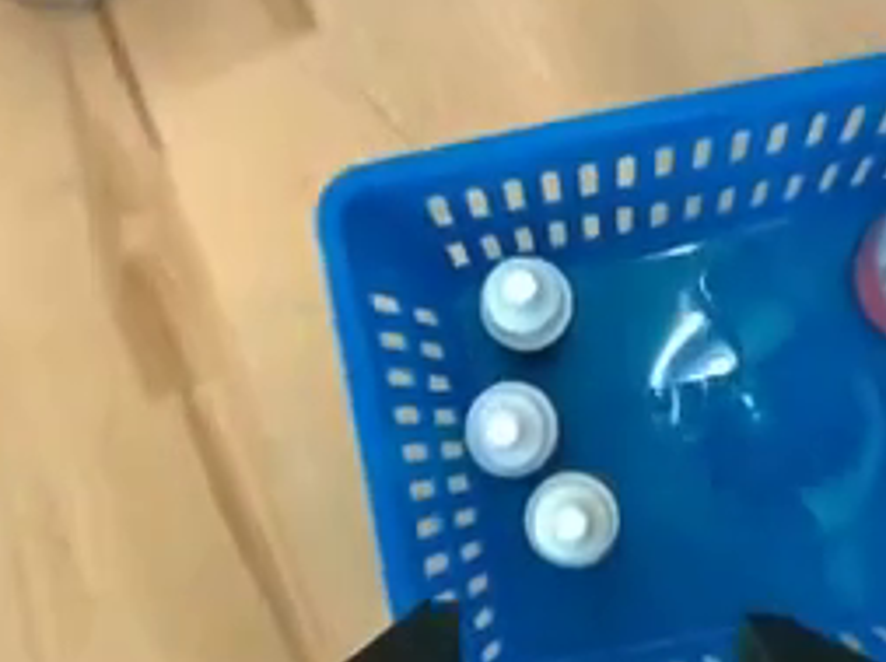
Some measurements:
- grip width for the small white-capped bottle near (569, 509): 17 mm
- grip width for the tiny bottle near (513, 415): 16 mm
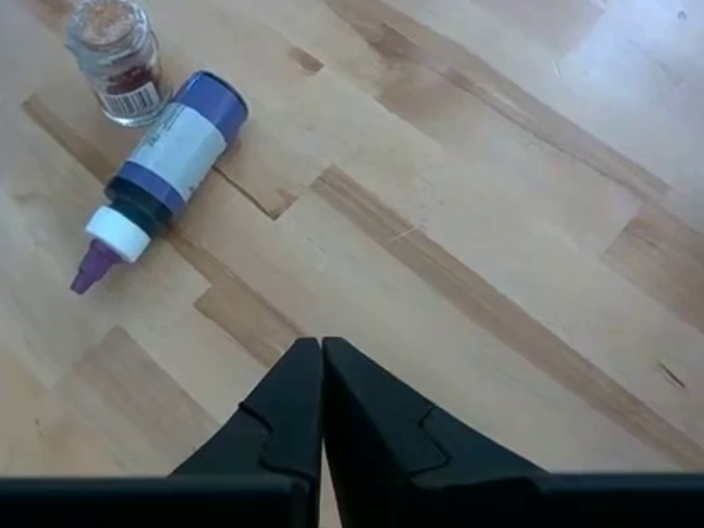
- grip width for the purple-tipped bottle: 33 mm
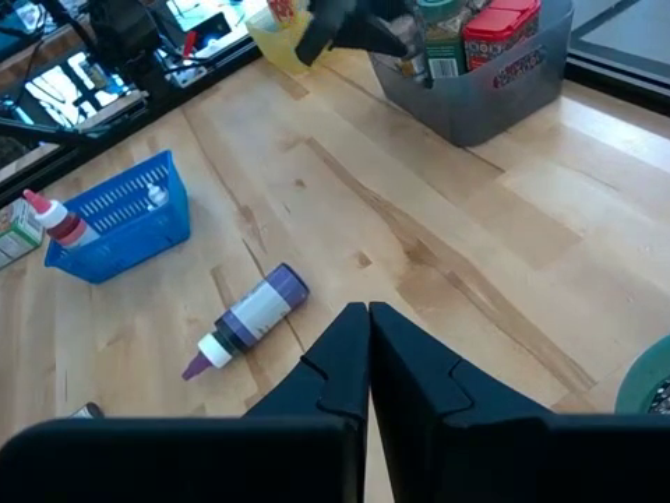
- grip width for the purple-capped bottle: 34 mm
